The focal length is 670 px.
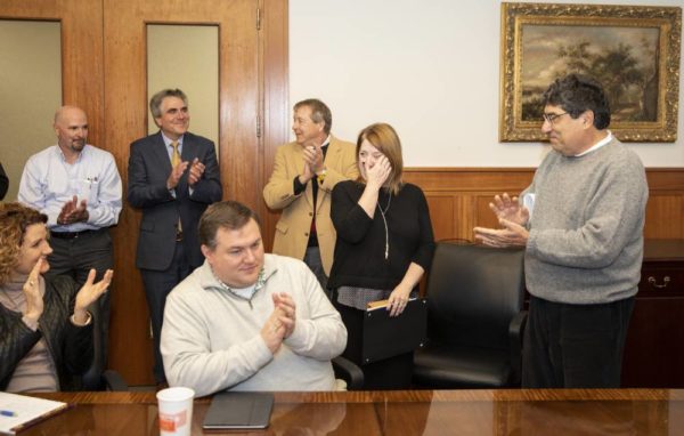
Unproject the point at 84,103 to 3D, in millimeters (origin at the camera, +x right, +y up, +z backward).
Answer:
(-1595, 711, -4164)

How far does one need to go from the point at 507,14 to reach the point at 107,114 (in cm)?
261

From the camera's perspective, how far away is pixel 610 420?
5.29 ft

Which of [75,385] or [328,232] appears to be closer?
[75,385]

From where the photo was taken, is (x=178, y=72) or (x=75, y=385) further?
(x=178, y=72)

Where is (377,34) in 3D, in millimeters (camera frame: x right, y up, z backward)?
(229, 1166, -4277)

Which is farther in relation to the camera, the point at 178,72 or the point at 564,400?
the point at 178,72

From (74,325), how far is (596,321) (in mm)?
1785

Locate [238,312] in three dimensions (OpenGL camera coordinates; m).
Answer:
(-0.33, -0.30, -2.12)

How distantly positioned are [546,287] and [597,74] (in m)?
2.45

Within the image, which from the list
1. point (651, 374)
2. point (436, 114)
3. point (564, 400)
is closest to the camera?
point (564, 400)

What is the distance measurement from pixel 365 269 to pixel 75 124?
198cm

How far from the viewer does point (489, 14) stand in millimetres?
4320

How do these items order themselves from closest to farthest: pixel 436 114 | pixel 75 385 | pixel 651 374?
pixel 75 385 < pixel 651 374 < pixel 436 114

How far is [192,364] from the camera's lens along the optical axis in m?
1.89

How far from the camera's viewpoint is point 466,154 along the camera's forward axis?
4.40m

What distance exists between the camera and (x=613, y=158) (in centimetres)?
232

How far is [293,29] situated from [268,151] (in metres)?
0.78

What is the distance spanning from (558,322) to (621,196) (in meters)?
0.52

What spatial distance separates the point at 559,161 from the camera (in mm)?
2529

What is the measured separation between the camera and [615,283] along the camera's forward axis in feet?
7.77

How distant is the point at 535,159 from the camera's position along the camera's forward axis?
14.5 feet

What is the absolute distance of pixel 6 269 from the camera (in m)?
2.14
